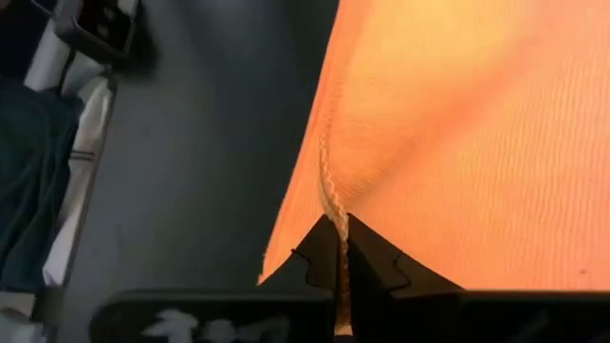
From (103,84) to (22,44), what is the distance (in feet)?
6.10

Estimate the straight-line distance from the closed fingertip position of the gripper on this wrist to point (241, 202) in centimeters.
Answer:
9.7

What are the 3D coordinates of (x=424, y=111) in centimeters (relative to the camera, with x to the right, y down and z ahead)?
(5.6, -2.9, 14.6)

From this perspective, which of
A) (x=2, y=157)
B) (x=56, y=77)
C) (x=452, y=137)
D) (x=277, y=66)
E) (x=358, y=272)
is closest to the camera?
(x=358, y=272)

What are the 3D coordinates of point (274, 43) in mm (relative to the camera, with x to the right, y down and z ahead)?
(-22, -92, 220)

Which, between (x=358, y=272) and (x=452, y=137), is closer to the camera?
(x=358, y=272)

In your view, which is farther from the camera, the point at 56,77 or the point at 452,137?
the point at 56,77

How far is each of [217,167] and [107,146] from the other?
112 mm

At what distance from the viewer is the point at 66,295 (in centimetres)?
21.7

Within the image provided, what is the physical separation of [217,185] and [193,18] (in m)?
0.15

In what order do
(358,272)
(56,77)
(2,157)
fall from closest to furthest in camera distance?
(358,272)
(2,157)
(56,77)

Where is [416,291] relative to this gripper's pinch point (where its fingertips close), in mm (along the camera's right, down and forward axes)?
(10, 3, -53)

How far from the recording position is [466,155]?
0.14 m

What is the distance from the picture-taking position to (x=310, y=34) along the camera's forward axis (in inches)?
8.34

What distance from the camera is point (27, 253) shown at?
1.860 ft

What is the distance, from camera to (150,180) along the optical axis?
22.1 centimetres

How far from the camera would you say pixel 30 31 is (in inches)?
74.99

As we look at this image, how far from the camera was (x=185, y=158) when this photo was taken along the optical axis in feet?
0.71

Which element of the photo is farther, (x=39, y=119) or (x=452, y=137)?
(x=39, y=119)

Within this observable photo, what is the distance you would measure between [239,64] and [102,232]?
0.519 ft

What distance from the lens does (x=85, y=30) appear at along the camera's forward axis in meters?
0.24

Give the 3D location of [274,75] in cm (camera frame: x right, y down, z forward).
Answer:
(-2.2, -6.7, 21.1)

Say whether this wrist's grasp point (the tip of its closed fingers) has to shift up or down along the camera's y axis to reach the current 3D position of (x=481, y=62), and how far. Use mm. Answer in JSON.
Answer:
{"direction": "up", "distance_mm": 70}

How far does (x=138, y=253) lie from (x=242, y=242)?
0.08m

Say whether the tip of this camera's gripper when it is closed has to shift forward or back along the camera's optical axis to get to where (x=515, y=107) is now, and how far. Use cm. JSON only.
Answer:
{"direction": "forward", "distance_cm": 2.5}

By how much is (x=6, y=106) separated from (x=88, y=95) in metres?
0.16

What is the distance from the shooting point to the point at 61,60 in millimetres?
1817
